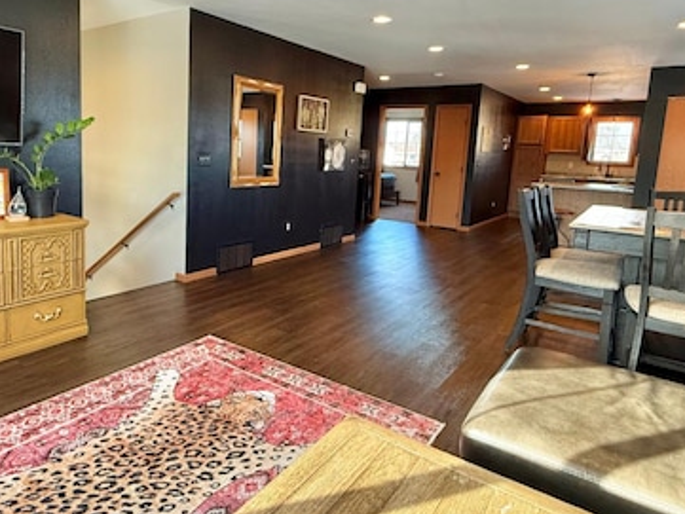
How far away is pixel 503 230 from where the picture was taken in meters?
9.25

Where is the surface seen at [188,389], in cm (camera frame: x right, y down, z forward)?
(-86, 71, 265)

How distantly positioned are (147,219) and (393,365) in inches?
110

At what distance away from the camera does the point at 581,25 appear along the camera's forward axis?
188 inches

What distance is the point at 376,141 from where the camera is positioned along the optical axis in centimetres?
965

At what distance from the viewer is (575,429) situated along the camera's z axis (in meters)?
1.79

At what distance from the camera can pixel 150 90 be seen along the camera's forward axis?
14.8ft

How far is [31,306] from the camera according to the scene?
284cm

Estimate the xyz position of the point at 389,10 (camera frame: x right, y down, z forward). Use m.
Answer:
(0.38, -2.14, 4.22)

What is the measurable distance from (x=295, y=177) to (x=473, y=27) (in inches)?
98.7

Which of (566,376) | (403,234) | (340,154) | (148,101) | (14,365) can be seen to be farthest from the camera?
(403,234)

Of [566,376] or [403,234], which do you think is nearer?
[566,376]

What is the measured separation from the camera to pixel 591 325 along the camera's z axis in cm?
443

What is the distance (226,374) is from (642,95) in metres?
10.9

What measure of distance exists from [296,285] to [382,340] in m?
1.44

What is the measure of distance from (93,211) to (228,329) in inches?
107

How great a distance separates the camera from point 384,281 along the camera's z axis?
5267mm

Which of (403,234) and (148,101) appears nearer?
(148,101)

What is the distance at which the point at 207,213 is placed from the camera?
4809mm

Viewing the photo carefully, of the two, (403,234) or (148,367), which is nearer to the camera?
(148,367)

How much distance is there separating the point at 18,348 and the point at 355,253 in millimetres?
4388

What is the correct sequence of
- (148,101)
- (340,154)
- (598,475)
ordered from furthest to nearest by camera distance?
(340,154)
(148,101)
(598,475)

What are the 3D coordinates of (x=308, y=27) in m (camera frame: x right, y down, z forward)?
(-0.38, -2.35, 4.86)
